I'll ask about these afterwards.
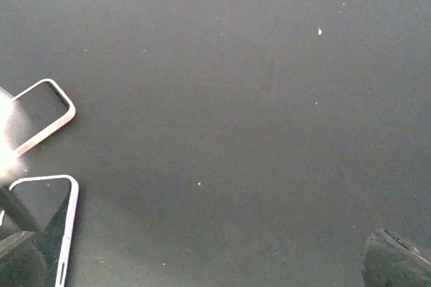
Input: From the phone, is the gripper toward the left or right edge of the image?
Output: right
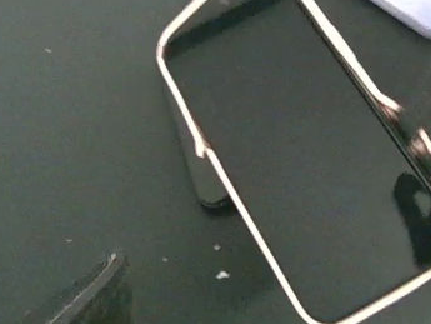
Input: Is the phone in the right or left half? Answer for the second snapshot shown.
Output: right
